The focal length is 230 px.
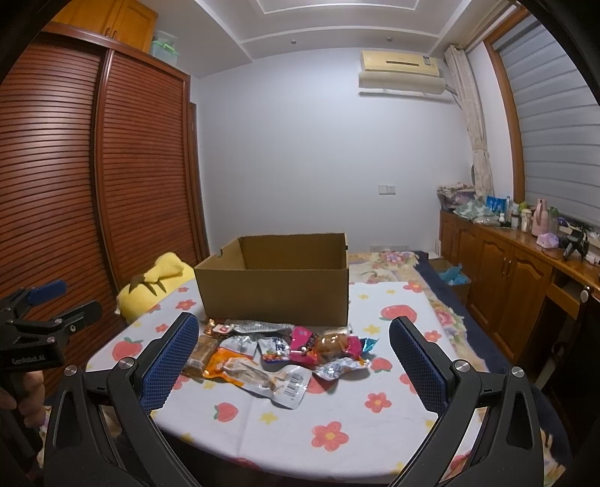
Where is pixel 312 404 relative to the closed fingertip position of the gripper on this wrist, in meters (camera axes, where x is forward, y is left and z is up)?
(0.130, -0.024, -0.175)

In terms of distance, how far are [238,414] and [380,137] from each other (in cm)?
231.9

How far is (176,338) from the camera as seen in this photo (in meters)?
0.081

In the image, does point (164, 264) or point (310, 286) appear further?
point (164, 264)

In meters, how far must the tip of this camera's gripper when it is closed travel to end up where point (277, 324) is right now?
0.295

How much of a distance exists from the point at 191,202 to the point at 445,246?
226.5cm

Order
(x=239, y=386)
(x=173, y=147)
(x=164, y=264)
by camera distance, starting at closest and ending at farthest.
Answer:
1. (x=239, y=386)
2. (x=164, y=264)
3. (x=173, y=147)

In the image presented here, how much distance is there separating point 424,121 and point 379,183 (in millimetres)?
852

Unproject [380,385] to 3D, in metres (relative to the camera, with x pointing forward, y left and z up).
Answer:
(0.272, -0.125, -0.198)

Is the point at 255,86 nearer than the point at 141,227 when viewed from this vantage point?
No

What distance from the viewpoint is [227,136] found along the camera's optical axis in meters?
2.194

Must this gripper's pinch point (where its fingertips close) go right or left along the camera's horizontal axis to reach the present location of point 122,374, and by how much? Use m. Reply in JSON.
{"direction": "left", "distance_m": 0.059}

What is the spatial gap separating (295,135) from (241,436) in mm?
2306

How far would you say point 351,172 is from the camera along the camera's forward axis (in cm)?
210.2

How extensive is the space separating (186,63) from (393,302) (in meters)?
2.801

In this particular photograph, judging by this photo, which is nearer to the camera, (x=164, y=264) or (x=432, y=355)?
(x=432, y=355)

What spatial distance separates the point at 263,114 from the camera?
206.7 centimetres

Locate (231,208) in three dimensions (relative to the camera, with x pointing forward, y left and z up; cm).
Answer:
(242.8, 68.3, 43.0)

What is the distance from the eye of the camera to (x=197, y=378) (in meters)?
0.307

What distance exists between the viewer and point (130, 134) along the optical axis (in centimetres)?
82.3

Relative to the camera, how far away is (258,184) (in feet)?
7.540

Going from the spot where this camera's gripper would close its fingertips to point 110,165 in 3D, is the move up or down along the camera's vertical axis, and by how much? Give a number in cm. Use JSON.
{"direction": "up", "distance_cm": 40.8}

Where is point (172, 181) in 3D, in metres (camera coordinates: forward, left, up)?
(1.212, 0.732, 0.403)

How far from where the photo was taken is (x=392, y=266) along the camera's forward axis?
54.79 inches

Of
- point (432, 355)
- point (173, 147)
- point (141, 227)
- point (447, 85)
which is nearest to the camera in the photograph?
point (432, 355)

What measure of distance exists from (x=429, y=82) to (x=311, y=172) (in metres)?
1.558

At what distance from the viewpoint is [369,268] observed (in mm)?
1398
